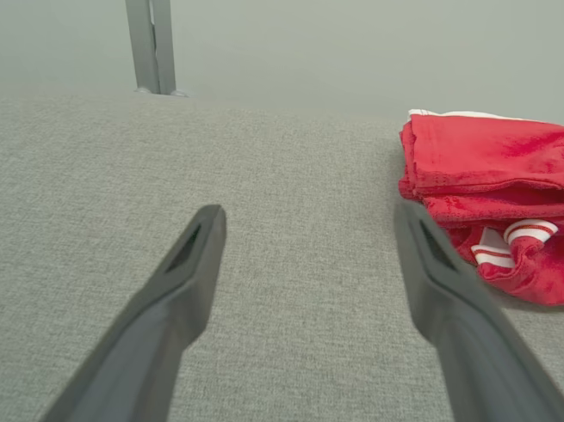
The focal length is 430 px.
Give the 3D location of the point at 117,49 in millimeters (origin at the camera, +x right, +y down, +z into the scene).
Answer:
(-299, -294, 765)

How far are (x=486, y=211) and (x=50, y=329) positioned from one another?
0.797 feet

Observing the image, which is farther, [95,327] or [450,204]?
[450,204]

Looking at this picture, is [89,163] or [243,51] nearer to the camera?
[89,163]

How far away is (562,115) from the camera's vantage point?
31.06 inches

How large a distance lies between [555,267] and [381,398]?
0.451 ft

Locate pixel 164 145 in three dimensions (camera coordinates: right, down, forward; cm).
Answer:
(-9.8, -5.4, 35.7)

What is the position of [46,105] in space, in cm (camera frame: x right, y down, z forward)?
(-22.8, -10.2, 41.1)

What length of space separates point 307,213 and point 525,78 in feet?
2.201

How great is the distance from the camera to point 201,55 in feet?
2.504

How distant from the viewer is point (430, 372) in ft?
0.704

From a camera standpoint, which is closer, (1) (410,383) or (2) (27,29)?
(1) (410,383)

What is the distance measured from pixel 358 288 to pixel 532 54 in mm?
704

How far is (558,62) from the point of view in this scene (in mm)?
732

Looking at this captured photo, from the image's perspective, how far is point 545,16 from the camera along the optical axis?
27.05 inches

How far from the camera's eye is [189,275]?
0.278 feet

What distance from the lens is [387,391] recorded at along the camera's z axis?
8.10 inches

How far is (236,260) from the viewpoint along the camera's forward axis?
0.259 metres

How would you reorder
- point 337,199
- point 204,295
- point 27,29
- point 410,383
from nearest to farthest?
point 204,295
point 410,383
point 337,199
point 27,29

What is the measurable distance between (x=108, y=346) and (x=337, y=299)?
0.185 meters

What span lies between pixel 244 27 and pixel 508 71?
48.3 centimetres

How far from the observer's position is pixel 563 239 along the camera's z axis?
26.6cm

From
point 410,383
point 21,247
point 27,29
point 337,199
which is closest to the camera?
point 410,383
